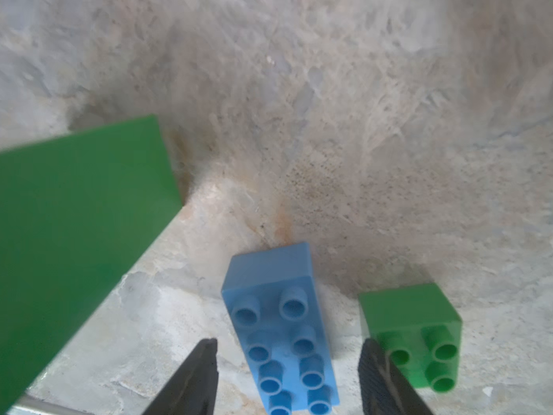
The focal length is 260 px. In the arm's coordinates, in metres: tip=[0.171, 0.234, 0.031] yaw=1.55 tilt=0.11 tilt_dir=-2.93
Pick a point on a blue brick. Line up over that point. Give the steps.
Blue brick: at (269, 285)
Spot straight below the gripper: (288, 348)
Gap right in the picture ≈ -0.007 m
Gap up in the picture ≈ 0.026 m
Picture right, in the arm's axes = (cos(yaw), sin(yaw)) = (cos(1.55), sin(1.55)) = (0.021, 1.000)
Picture up, in the arm's axes = (-sin(yaw), cos(yaw)) = (-1.000, 0.021)
Move = gap right × picture right + gap up × picture up = -0.007 × (0.021, 1.000) + 0.026 × (-1.000, 0.021) = (-0.026, -0.006) m
New position = tip + move = (0.171, 0.234) + (-0.026, -0.006) = (0.145, 0.228) m
Distance to move = √((-0.026)² + (-0.006)²) = 0.027 m
Lined up already (within 0.02 m)? 0.027 ≥ 0.02, so no
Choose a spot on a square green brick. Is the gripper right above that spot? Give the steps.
Square green brick: at (413, 321)
Spot straight below the gripper: (288, 348)
Gap right in the picture ≈ 0.044 m
Gap up in the picture ≈ 0.010 m
Picture right, in the arm's axes = (cos(yaw), sin(yaw)) = (cos(1.55), sin(1.55)) = (0.021, 1.000)
Picture up, in the arm's axes = (-sin(yaw), cos(yaw)) = (-1.000, 0.021)
Move = gap right × picture right + gap up × picture up = 0.044 × (0.021, 1.000) + 0.010 × (-1.000, 0.021) = (-0.009, 0.044) m
New position = tip + move = (0.171, 0.234) + (-0.009, 0.044) = (0.162, 0.278) m
Distance to move = √((-0.009)² + 0.044²) = 0.045 m
Lined up (within 0.02 m)? 0.045 ≥ 0.02, so no
